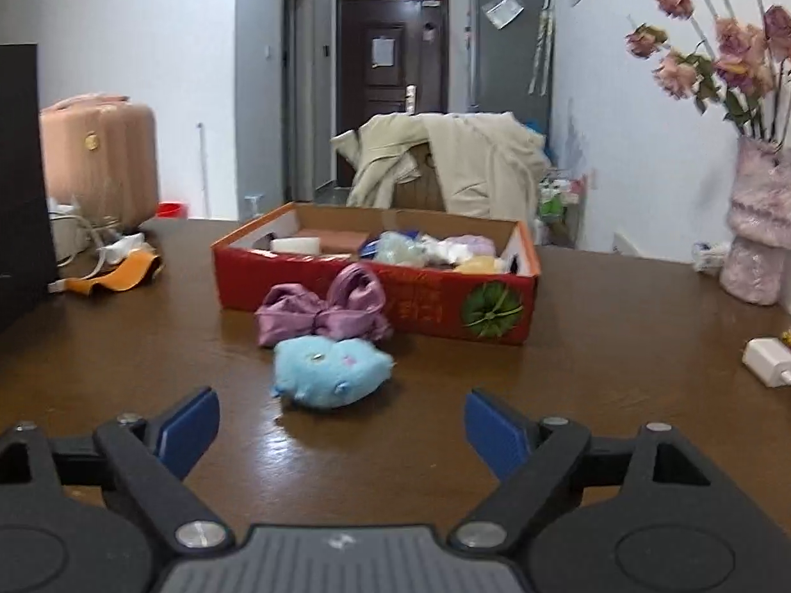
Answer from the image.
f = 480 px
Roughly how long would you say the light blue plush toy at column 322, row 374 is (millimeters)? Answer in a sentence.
End to end, the light blue plush toy at column 322, row 374 spans about 84 mm.
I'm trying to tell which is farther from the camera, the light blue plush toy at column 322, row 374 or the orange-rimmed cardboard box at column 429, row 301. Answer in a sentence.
Comparing the orange-rimmed cardboard box at column 429, row 301 and the light blue plush toy at column 322, row 374, the more distant object is the orange-rimmed cardboard box.
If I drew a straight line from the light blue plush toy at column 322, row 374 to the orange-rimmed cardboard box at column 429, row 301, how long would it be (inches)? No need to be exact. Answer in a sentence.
Between the light blue plush toy at column 322, row 374 and the orange-rimmed cardboard box at column 429, row 301, the distance is 6 in.
